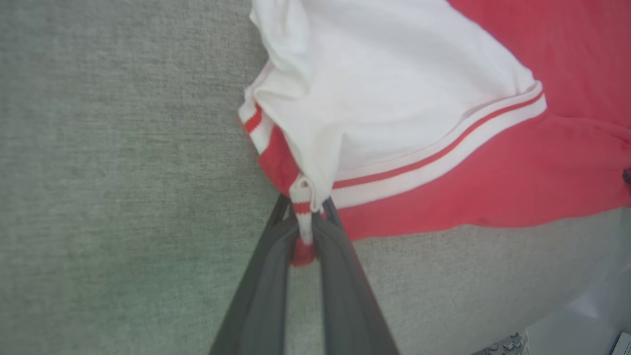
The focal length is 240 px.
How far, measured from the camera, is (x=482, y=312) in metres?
0.17

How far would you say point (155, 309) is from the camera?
98mm

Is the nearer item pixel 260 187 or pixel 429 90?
pixel 260 187

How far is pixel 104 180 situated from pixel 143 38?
55 mm

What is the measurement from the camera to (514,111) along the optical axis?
0.14 m

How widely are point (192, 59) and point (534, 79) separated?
199 mm

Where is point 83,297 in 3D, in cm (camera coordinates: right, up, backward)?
(-8.8, -4.6, -8.9)

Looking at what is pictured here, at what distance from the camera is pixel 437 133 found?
5.06 inches

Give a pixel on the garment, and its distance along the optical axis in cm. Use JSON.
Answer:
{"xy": [494, 187], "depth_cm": 15.4}

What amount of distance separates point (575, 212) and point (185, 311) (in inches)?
11.28

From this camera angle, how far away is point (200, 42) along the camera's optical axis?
94 mm

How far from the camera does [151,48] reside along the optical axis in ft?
0.29

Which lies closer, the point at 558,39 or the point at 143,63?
the point at 143,63

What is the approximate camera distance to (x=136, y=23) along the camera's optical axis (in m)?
0.09

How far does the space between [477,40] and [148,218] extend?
176mm

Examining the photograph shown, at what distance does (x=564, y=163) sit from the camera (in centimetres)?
17.3

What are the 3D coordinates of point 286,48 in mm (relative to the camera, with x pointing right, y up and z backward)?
(-11, 49, -90)
